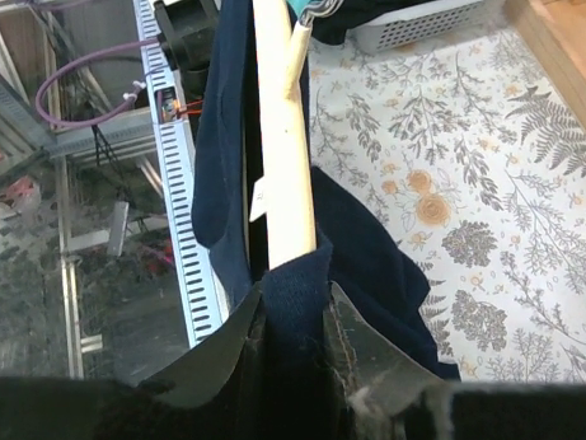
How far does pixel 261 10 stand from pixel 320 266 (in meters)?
0.09

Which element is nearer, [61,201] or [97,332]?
[97,332]

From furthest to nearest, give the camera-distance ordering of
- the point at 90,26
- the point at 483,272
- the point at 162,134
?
the point at 90,26, the point at 162,134, the point at 483,272

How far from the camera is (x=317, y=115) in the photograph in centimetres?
66.4

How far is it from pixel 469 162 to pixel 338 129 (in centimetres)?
17.2

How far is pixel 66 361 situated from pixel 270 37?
112mm

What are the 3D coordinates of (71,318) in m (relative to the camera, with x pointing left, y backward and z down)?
(0.253, -0.568, 0.113)

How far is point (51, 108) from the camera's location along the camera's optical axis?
27.32 inches

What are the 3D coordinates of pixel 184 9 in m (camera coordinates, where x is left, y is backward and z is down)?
(0.118, -0.541, -0.229)

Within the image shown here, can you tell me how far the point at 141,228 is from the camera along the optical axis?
2.001 feet

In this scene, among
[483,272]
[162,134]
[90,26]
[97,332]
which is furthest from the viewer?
[90,26]

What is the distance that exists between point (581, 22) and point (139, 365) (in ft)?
2.62

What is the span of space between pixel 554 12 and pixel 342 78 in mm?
327

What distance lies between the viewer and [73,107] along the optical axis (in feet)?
2.27

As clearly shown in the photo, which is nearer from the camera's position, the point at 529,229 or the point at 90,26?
the point at 529,229

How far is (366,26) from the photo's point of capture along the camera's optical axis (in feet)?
2.00

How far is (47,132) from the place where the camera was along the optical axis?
67.7cm

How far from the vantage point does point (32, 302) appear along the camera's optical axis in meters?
0.58

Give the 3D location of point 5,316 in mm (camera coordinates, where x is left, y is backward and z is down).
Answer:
(333, -575, 111)

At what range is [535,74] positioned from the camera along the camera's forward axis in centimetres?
67.1

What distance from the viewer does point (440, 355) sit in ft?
0.40

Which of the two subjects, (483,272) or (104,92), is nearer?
(483,272)

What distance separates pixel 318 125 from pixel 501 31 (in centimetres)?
30.5
